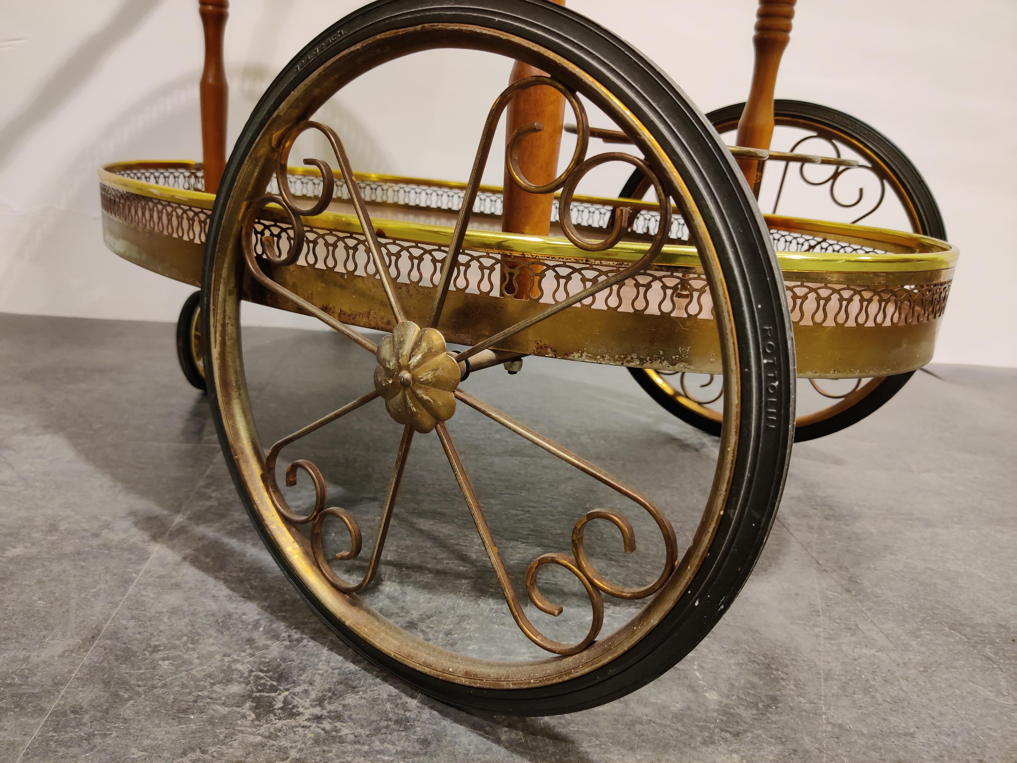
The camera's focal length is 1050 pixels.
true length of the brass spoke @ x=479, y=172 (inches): 5
